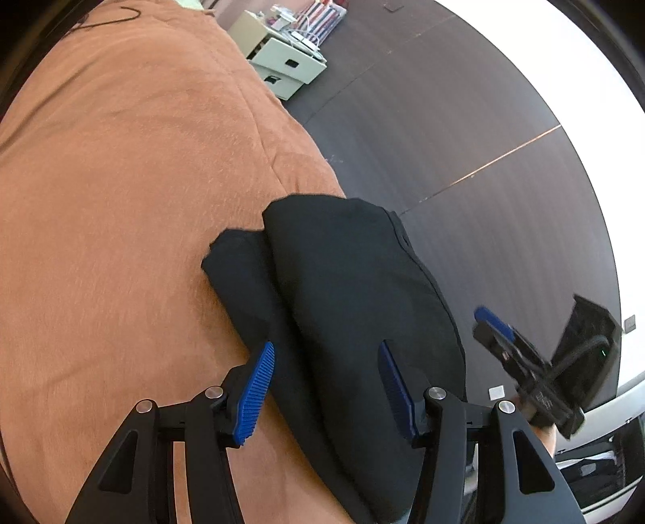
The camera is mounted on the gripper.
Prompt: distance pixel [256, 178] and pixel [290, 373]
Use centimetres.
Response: Just about 17.8 centimetres.

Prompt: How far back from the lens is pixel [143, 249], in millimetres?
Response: Maybe 128 millimetres.

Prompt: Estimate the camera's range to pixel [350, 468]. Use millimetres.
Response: 126 millimetres.

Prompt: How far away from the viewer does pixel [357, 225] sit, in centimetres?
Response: I'd say 21.4 centimetres.

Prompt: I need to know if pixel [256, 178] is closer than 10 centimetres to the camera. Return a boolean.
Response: False

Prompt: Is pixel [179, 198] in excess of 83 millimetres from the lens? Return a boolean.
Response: True

